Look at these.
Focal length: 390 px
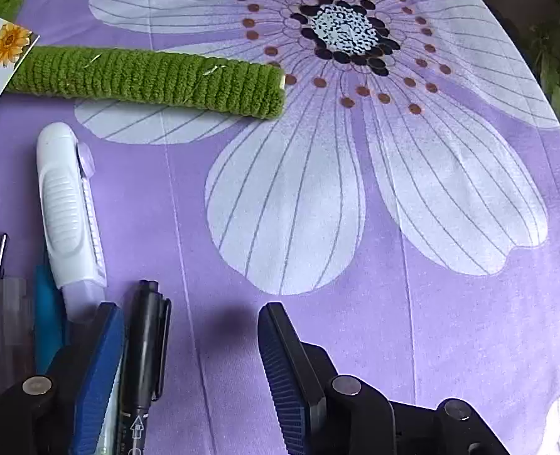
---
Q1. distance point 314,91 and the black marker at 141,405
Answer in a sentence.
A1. From point 314,91 to the black marker at 141,405 it is 14.2 centimetres.

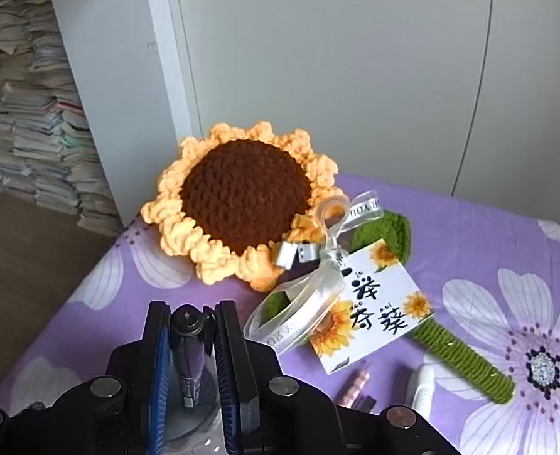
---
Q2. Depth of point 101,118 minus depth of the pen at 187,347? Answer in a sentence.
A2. From the viewpoint, point 101,118 is farther than the pen at 187,347 by approximately 62.7 centimetres.

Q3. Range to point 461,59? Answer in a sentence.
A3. As far as I can tell, point 461,59 is 52.2 centimetres from the camera.

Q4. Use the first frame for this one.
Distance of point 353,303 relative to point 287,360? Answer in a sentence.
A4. Point 287,360 and point 353,303 are 5.7 centimetres apart.

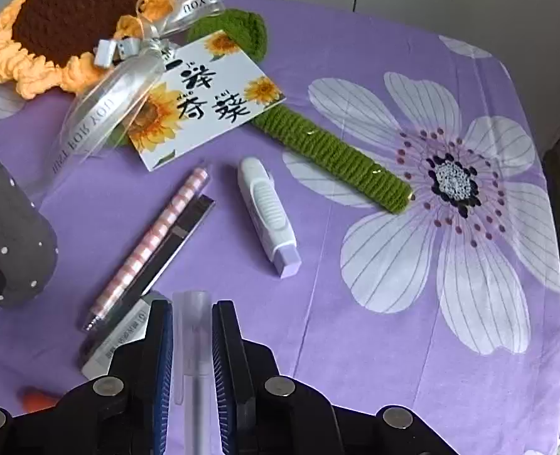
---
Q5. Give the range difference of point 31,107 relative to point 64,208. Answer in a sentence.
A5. The depth gap between point 64,208 and the farther point 31,107 is 4.5 centimetres.

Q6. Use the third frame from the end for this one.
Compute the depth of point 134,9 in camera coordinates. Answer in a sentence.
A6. Relative to the camera, point 134,9 sits at a depth of 17.1 centimetres.

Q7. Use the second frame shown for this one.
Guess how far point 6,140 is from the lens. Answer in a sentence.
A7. The depth of point 6,140 is 104.5 centimetres.

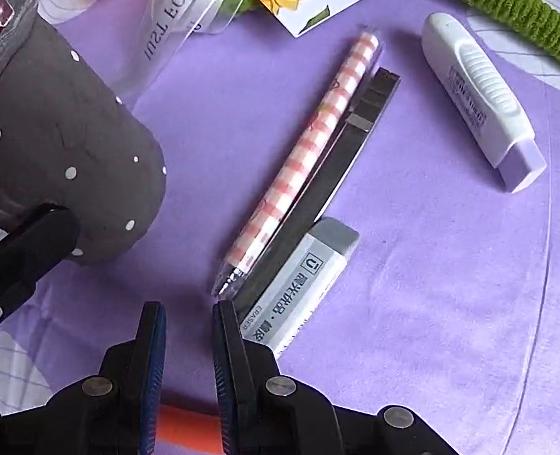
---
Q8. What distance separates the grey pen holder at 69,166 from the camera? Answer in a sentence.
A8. Looking through the camera, the grey pen holder at 69,166 is about 9.8 centimetres away.

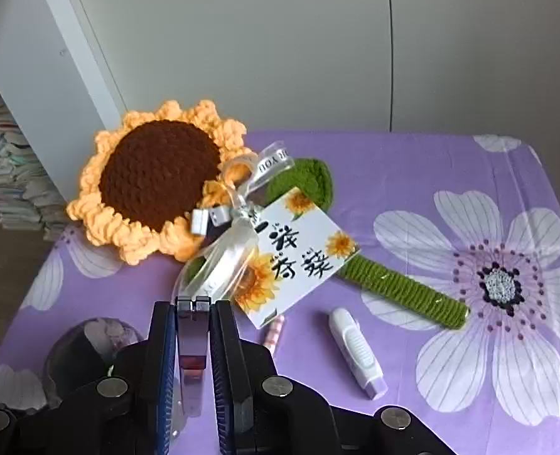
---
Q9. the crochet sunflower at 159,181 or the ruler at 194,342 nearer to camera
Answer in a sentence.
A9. Looking at the crochet sunflower at 159,181 and the ruler at 194,342, the camera sits closer to the ruler.

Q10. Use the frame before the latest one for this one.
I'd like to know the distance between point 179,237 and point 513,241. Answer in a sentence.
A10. Measured point to point, point 179,237 and point 513,241 are 13.1 centimetres apart.

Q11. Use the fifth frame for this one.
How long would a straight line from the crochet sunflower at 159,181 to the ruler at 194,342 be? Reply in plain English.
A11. Straight-line distance, the crochet sunflower at 159,181 to the ruler at 194,342: 26.1 centimetres.

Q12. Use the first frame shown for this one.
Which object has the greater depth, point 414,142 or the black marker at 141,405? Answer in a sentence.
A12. For point 414,142 versus the black marker at 141,405, the deeper object is point 414,142.

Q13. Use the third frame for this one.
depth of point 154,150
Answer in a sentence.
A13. From where the picture was taken, point 154,150 is about 24.0 centimetres away.

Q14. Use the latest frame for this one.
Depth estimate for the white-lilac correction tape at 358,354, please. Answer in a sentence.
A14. The depth of the white-lilac correction tape at 358,354 is 27.0 centimetres.

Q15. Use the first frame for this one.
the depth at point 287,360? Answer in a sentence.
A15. Seen from the camera, point 287,360 lies at a depth of 8.7 centimetres.

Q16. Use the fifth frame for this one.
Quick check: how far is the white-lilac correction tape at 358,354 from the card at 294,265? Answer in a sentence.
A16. The estimated distance from the card at 294,265 to the white-lilac correction tape at 358,354 is 9.3 centimetres.

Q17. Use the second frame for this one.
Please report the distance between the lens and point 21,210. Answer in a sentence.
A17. Relative to the camera, point 21,210 sits at a depth of 118.3 centimetres.

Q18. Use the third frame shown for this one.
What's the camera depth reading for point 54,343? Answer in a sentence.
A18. Point 54,343 appears at a camera distance of 19.1 centimetres.

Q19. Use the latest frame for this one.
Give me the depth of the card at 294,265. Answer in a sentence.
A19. The photo places the card at 294,265 at a depth of 32.2 centimetres.

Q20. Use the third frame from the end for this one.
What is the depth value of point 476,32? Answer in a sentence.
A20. The camera is separated from point 476,32 by 55.6 centimetres.

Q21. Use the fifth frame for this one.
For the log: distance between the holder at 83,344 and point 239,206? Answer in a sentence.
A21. The holder at 83,344 and point 239,206 sit about 17.6 centimetres from each other.

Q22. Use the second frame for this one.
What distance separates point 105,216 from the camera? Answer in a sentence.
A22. From the lens, point 105,216 is about 108.4 centimetres away.

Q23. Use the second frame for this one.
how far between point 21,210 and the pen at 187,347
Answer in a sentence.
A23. The Euclidean distance from point 21,210 to the pen at 187,347 measures 141.0 centimetres.

